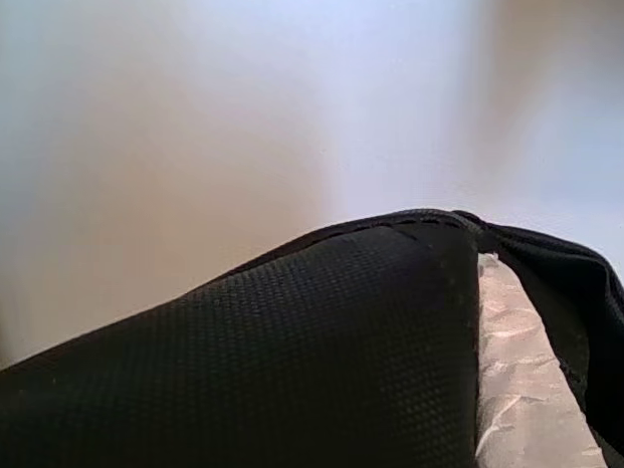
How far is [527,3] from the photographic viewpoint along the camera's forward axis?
0.49 meters

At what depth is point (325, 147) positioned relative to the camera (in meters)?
0.52

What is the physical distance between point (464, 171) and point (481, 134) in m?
0.03

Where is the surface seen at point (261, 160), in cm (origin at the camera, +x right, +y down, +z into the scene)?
(-3.7, -5.6, 52.4)

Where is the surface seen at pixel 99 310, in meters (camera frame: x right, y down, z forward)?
(-0.177, 0.066, 0.570)

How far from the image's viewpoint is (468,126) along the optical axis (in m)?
0.53

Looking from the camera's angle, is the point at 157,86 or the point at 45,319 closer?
the point at 157,86

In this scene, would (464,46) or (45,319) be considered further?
(45,319)

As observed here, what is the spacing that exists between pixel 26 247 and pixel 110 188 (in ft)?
0.27

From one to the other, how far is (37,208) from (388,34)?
0.953 ft

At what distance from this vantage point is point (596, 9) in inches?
19.49

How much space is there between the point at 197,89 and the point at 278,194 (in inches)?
4.01

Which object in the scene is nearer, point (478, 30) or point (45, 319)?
point (478, 30)

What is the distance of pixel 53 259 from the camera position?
21.32 inches

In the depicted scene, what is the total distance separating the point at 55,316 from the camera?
1.860 feet

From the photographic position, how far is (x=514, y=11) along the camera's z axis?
1.604 feet

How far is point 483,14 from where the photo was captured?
0.49 metres

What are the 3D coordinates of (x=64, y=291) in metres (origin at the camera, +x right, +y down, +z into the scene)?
(-0.200, 0.049, 0.556)

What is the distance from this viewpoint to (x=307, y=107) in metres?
0.51

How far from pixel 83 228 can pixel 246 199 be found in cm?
12.7

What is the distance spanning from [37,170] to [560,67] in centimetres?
40.3
